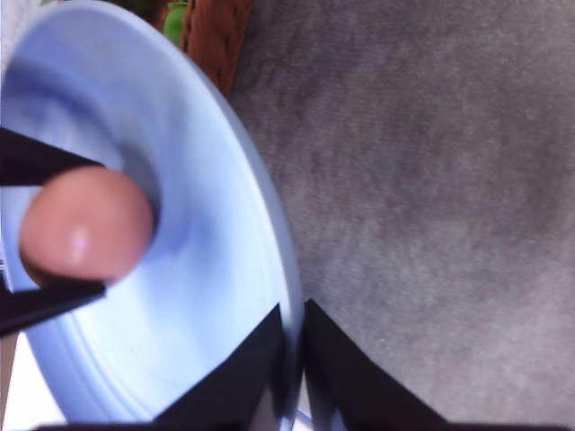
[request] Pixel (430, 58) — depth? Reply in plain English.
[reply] The z-distance from the camera to pixel (430, 58) is 20.5 cm.
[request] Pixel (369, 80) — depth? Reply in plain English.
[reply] The z-distance from the camera to pixel (369, 80) is 22.6 cm.
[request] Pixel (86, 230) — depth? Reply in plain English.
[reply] The z-distance from the camera to pixel (86, 230) is 14.5 cm.
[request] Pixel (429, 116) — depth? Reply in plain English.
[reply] The z-distance from the camera to pixel (429, 116) is 20.4 cm.
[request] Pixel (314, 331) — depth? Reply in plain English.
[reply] The z-distance from the camera to pixel (314, 331) is 10.0 cm.
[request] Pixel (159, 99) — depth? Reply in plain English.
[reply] The z-distance from the camera to pixel (159, 99) is 14.5 cm.
